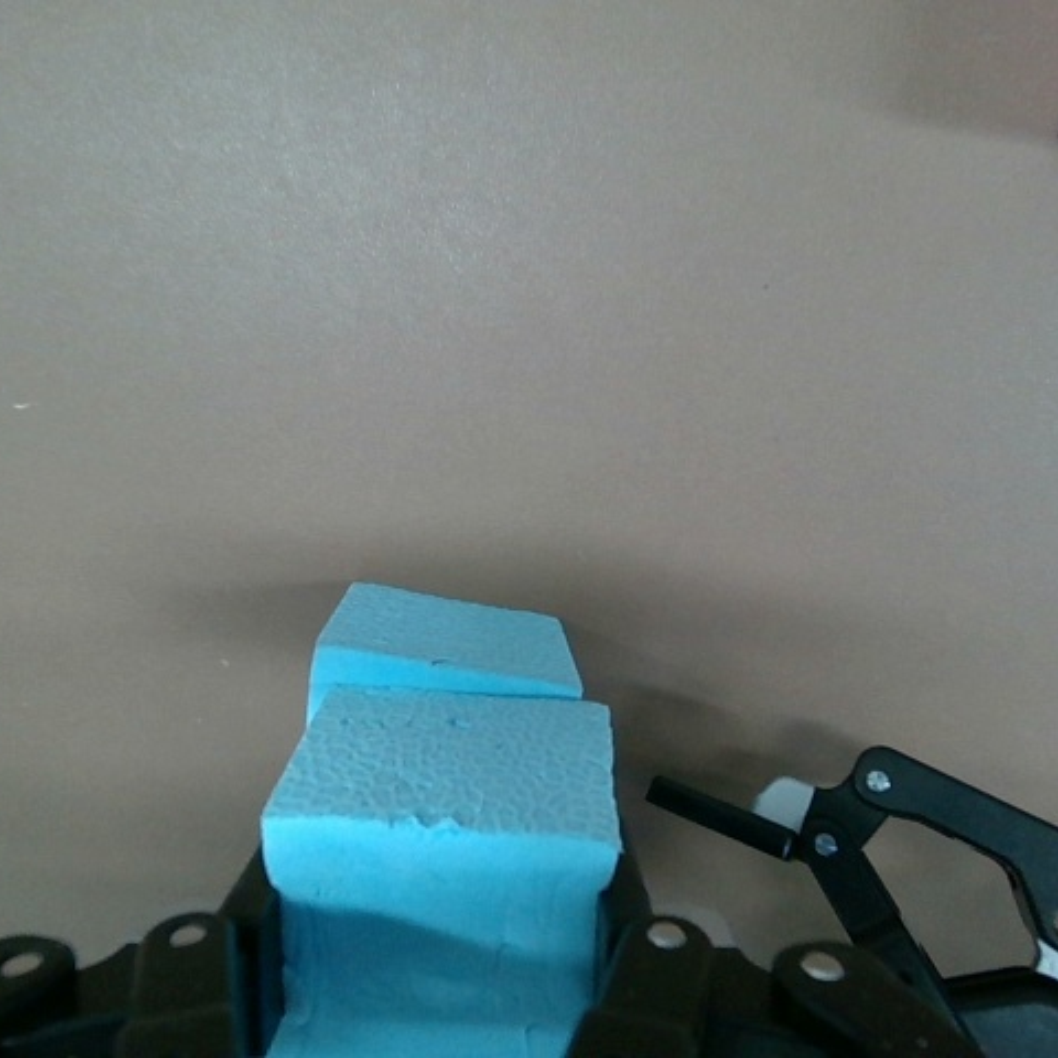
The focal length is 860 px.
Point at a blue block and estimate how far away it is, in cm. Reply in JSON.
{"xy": [439, 827], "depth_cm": 12.5}
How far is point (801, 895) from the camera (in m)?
0.263
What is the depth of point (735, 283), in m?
0.229
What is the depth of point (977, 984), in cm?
18.0
